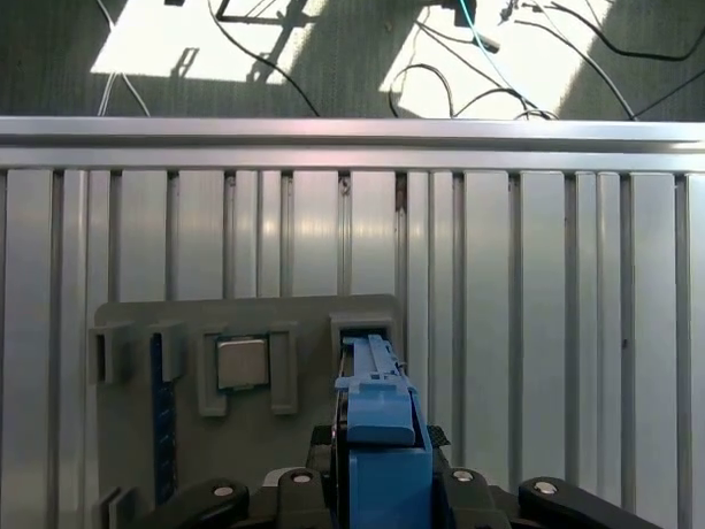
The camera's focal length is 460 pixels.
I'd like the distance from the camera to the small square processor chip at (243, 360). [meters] Approximately 0.295 meters.
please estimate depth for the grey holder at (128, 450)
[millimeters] Approximately 299 millimeters.
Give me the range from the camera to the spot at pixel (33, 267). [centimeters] Approximately 31.0 centimeters.
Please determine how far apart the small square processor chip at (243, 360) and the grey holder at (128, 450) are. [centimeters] Approximately 10.1 centimeters.
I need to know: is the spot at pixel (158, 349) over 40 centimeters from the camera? No.
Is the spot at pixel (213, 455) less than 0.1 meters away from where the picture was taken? No.
